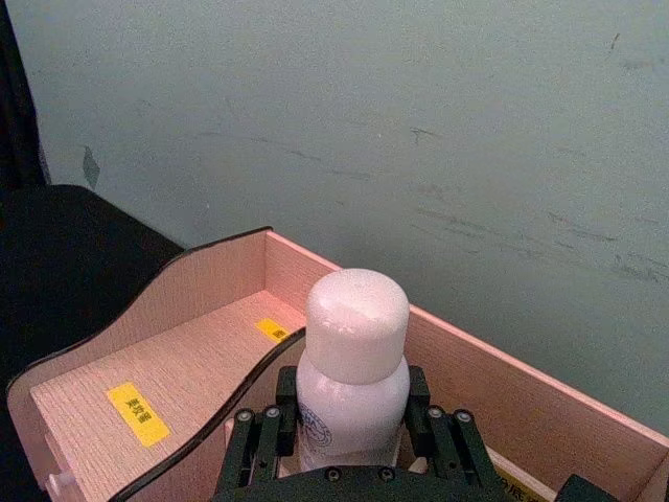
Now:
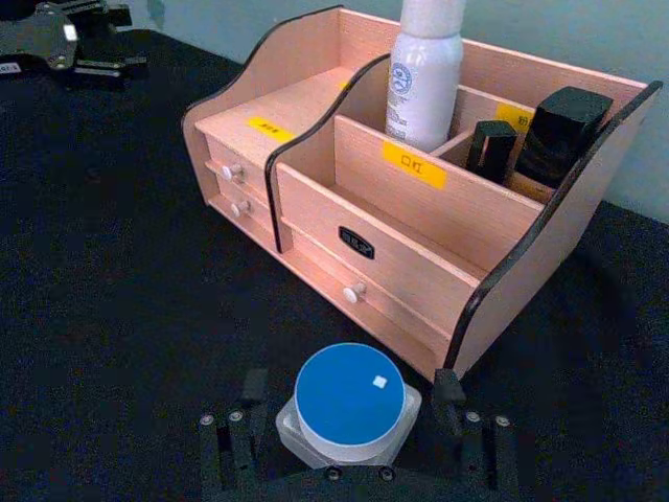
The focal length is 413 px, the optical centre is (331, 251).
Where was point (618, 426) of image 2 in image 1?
out of view
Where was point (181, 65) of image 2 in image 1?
[99, 235]
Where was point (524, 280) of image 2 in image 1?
out of view
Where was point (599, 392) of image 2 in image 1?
out of view
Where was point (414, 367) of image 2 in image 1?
out of view
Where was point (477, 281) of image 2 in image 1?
out of view
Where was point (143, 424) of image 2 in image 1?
out of view
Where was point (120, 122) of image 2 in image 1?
out of view
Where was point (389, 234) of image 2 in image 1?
out of view
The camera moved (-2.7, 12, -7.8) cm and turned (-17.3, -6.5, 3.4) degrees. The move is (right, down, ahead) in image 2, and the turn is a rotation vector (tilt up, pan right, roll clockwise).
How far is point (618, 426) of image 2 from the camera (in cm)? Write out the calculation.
Match in image 1: out of view, so can't triangulate
Estimated depth ~ 23.5 cm
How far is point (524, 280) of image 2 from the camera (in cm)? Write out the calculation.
Match in image 1: out of view, so can't triangulate
Estimated depth ~ 24.1 cm
